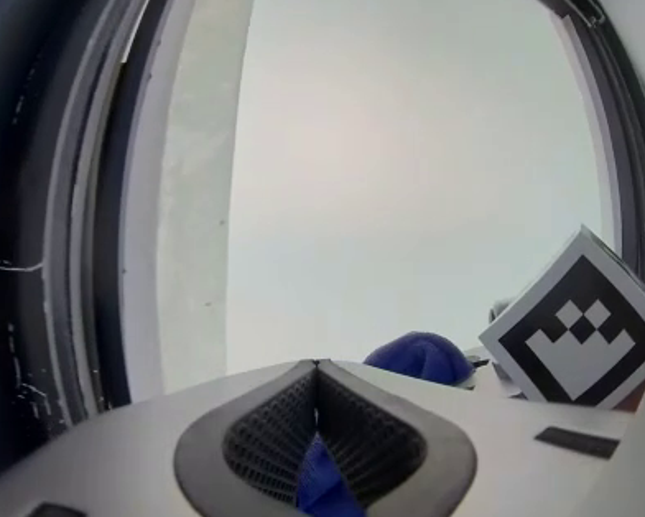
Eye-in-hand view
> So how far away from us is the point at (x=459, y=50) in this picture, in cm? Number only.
23.8
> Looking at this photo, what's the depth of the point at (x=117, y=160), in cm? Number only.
11.1
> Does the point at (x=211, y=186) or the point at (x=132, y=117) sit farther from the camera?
point at (x=211, y=186)
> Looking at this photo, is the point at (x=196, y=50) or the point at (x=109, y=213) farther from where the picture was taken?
point at (x=196, y=50)
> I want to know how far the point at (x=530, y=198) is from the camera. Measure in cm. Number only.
27.4
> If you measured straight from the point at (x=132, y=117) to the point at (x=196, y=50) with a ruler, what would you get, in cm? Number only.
10.6
